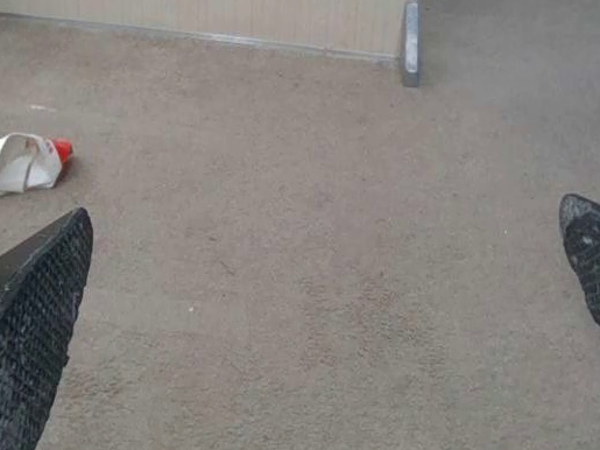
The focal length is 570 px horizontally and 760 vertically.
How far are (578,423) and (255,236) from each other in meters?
0.45

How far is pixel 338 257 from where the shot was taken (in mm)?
820

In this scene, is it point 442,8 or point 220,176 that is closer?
point 220,176

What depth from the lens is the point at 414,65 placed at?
4.367 ft

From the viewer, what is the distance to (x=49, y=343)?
4.05 inches

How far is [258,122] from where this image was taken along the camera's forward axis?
1102 millimetres

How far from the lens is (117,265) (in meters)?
0.74

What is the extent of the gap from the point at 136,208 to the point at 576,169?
2.643ft

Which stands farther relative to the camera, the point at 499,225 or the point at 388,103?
the point at 388,103

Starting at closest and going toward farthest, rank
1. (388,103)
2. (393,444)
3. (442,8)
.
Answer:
(393,444) < (388,103) < (442,8)

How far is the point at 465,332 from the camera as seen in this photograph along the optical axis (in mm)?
711

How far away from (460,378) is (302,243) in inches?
11.02

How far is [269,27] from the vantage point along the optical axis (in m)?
1.45

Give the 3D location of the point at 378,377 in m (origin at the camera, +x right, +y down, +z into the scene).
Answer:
(0.089, 0.131, 0.657)

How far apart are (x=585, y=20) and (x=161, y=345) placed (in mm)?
1692

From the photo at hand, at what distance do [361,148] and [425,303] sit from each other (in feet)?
1.18

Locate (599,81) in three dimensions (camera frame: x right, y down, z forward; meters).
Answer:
(0.754, -0.273, 1.448)

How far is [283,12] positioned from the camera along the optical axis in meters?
1.43

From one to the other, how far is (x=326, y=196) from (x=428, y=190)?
18.0cm

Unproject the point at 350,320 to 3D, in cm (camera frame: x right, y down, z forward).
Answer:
(6.3, 9.0, 72.3)

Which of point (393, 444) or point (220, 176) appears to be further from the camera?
point (220, 176)

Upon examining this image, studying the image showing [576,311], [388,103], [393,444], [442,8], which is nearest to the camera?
[393,444]

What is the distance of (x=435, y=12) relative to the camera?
173.3 cm
